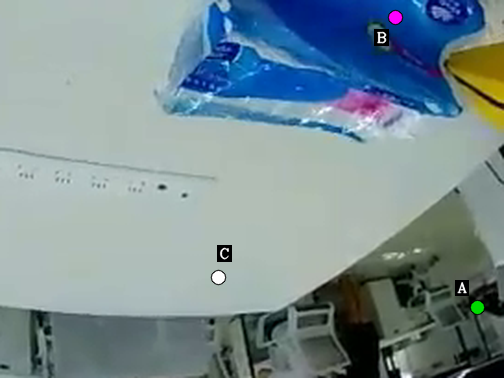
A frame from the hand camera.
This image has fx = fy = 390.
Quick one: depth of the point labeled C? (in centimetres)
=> Close to 75.3 cm.
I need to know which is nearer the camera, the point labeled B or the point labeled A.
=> The point labeled B is closest.
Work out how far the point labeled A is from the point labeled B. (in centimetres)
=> About 601.6 cm apart.
